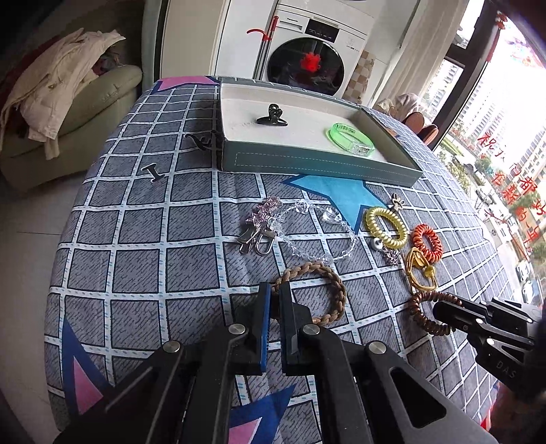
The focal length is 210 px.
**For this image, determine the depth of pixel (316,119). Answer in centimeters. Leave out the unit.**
32.7

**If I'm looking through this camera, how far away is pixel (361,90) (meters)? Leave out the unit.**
1.189

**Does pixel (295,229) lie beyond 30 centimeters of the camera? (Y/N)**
N

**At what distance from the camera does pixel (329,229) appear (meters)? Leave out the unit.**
0.187

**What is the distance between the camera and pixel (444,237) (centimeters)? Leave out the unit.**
24.0

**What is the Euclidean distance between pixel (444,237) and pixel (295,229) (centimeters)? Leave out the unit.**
24.5

